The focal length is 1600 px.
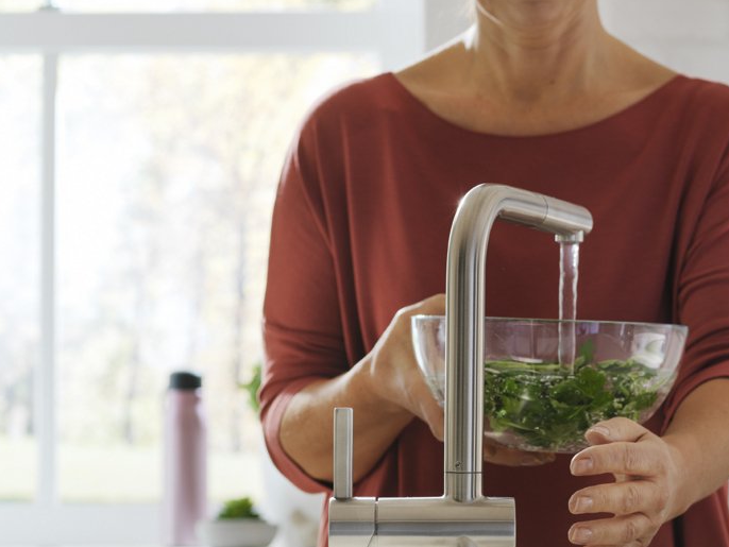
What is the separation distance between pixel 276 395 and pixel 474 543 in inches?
23.2

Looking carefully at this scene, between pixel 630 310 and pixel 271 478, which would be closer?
pixel 630 310

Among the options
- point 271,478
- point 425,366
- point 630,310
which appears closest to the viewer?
point 425,366

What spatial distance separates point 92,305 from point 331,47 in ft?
2.29

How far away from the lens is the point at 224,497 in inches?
126

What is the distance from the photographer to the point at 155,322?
10.6 feet

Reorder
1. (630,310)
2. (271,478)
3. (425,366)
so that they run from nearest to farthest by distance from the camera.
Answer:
(425,366) < (630,310) < (271,478)

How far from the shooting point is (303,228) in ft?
5.85

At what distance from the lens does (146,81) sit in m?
3.26

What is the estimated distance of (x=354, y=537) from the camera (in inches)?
44.7

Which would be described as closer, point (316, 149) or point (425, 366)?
point (425, 366)

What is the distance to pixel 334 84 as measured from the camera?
3231 millimetres

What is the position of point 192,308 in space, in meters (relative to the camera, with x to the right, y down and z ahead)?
(-0.34, 0.07, 3.24)

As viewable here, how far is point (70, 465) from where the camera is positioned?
323cm

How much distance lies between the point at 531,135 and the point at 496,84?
8 cm

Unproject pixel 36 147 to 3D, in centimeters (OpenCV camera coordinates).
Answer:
(-66, -25, 326)

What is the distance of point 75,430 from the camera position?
127 inches

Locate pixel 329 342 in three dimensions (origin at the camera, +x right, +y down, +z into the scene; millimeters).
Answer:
(-37, 75, 1757)

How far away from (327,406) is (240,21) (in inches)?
68.3

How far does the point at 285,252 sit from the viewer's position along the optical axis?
1.77 meters

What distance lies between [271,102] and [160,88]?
224 millimetres

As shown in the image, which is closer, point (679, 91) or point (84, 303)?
point (679, 91)

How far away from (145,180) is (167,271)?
0.19 m
